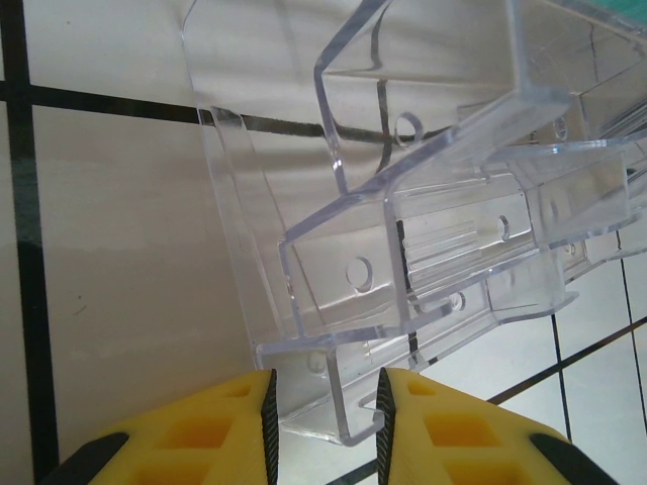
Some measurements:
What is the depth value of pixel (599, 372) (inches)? 8.5 inches
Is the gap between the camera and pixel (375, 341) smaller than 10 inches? yes
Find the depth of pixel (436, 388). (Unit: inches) 3.1 inches
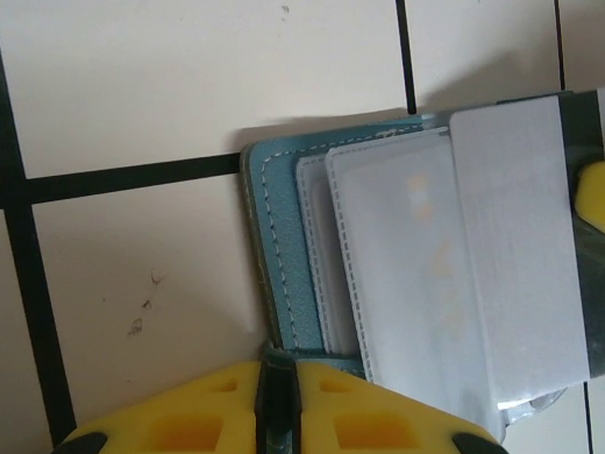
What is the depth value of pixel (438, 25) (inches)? 5.4 inches
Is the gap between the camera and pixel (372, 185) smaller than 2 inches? no
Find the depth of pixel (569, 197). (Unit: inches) 5.5 inches
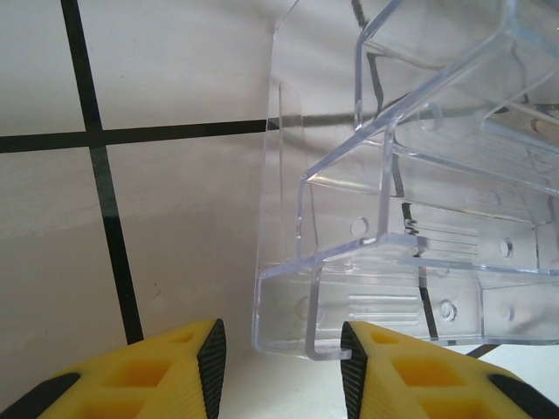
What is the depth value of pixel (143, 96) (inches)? 3.8 inches
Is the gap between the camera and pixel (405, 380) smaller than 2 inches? no
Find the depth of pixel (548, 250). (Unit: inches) 6.8 inches
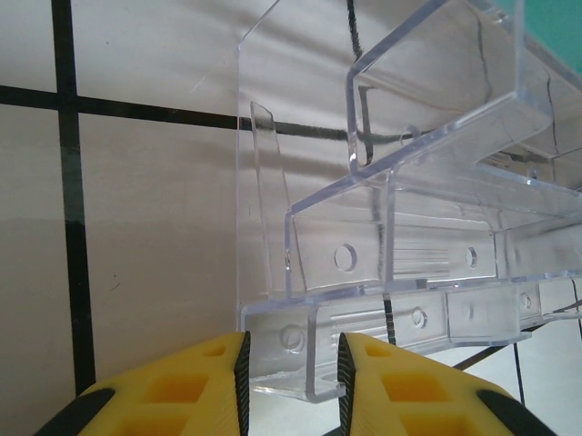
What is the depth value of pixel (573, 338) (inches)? 9.5 inches
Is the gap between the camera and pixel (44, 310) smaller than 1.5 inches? no
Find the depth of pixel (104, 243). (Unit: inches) 3.3 inches
